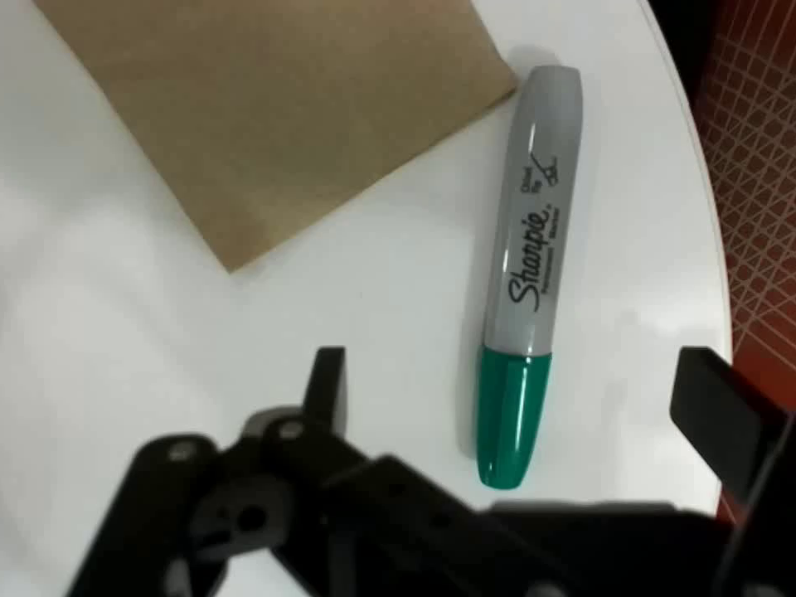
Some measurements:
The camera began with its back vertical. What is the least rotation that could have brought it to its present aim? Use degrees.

73 deg.

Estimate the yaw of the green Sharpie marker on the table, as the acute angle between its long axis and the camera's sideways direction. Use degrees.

86 deg.

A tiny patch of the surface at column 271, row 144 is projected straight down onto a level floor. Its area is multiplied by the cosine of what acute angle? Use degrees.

0 deg.

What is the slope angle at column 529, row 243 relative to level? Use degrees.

9 deg.

